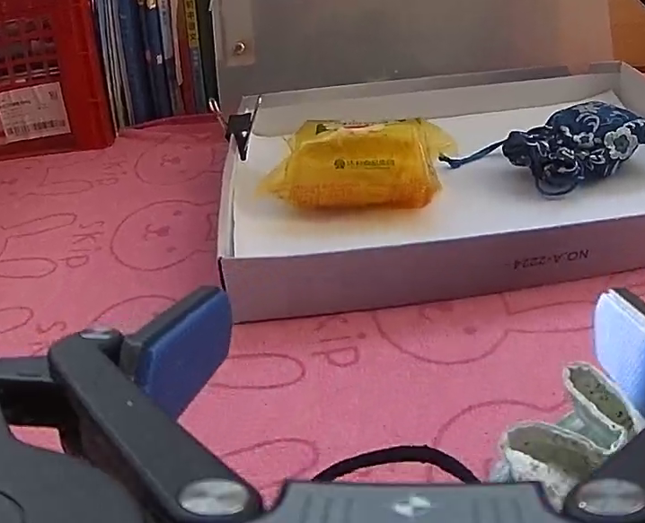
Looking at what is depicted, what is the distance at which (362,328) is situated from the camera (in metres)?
0.300

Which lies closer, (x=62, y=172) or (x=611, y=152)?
(x=611, y=152)

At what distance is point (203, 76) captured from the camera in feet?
1.723

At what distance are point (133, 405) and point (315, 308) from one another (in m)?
0.226

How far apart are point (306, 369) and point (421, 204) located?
0.138 meters

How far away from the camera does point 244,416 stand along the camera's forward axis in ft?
0.859

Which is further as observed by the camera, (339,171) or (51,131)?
(51,131)

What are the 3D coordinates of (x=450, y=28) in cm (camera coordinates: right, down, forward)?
(9.9, -18.2, 49.6)

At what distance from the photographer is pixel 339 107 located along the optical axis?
0.484m

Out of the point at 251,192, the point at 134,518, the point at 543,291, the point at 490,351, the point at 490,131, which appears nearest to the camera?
the point at 134,518

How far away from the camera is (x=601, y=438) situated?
0.166 m

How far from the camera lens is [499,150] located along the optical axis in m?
0.439

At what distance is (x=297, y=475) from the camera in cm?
23.4

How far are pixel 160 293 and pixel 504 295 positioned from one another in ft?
0.559

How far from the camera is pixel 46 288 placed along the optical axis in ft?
1.140

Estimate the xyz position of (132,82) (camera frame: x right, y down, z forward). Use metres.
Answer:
(-0.156, -0.138, 0.515)

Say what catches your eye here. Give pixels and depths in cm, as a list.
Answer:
- blue floral pouch (583,146): 37.4 cm
- silver box (507,261): 29.9 cm
- yellow packet (358,176): 36.5 cm

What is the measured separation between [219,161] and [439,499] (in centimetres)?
43.0
